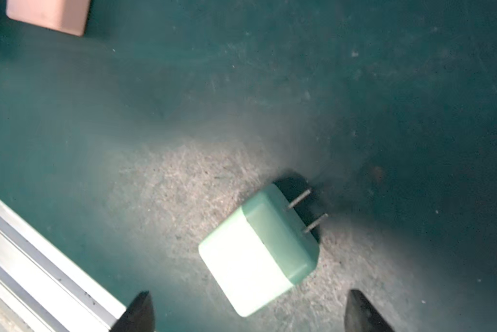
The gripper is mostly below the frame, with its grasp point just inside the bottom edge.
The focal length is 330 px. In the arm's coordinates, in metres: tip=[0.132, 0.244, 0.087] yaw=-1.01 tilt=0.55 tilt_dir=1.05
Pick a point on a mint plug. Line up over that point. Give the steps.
Mint plug: at (261, 253)
Spot straight below the gripper: (287, 256)
Error right in the picture ≈ -0.012 m
Error up in the picture ≈ 0.000 m
Picture right, in the arm's axes = (cos(yaw), sin(yaw)) = (cos(-1.01), sin(-1.01)) = (0.532, -0.847)
Picture up, in the arm's axes = (-sin(yaw), cos(yaw)) = (0.847, 0.532)
Move = error right × picture right + error up × picture up = -0.012 × (0.532, -0.847) + 0.000 × (0.847, 0.532) = (-0.006, 0.010) m
New position = tip + move = (0.132, 0.244) + (-0.006, 0.010) = (0.126, 0.254) m
Length of the move = √((-0.006)² + 0.010²) = 0.012 m
Lined up before moving (within 0.02 m)? 0.012 < 0.02, so yes
